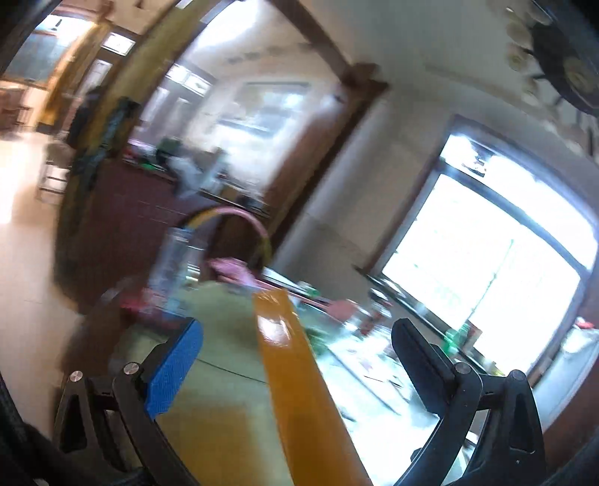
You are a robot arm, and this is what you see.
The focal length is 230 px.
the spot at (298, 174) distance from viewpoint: 174 centimetres
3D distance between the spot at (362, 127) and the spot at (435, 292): 163 centimetres
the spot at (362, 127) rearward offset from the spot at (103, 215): 110 centimetres
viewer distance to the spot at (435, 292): 150 centimetres
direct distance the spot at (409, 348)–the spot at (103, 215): 128 centimetres
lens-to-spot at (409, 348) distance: 8 centimetres
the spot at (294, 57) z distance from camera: 140 centimetres
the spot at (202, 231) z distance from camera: 134 centimetres
